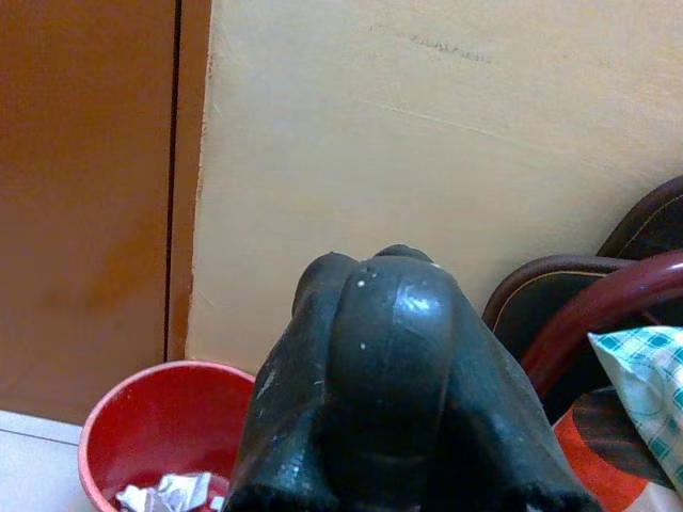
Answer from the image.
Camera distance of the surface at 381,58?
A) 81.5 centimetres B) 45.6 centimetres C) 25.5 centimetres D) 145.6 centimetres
B
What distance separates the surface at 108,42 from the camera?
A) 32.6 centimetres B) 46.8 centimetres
B
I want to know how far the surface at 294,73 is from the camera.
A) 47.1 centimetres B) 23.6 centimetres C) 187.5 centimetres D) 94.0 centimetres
A
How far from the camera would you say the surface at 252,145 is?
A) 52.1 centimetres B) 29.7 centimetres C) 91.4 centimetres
A
